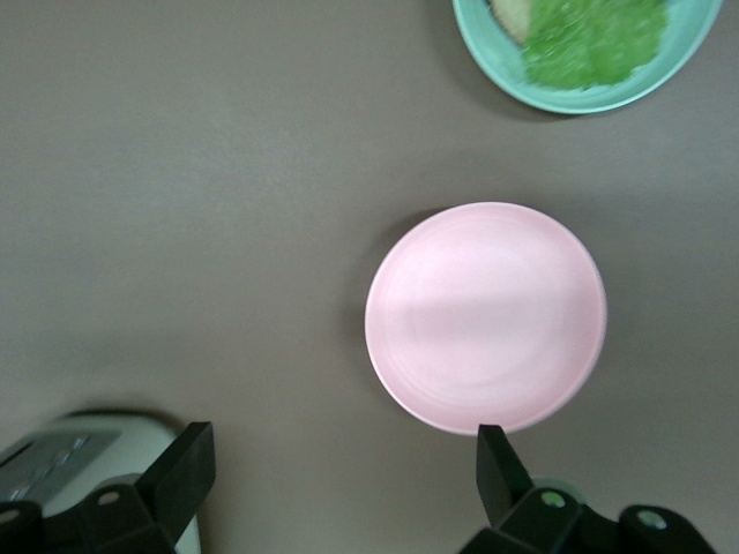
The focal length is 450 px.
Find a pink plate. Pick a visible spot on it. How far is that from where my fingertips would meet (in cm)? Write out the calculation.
Where the fingertips would meet: pixel (345, 451), depth ≈ 16.4 cm
Pink plate: pixel (486, 314), depth ≈ 39.2 cm
Forward = object depth − fingertip depth = 39.2 − 16.4 = 22.8 cm
Right of the fingertips ≈ 11.0 cm
Down from the fingertips ≈ -3.4 cm
Straight-line distance = √(forward² + right² + down²) = √(22.8² + 11.0² + (-3.4)²) = 25.5 cm
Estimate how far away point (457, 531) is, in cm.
43.6
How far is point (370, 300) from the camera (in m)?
0.37
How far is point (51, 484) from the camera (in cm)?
30.6
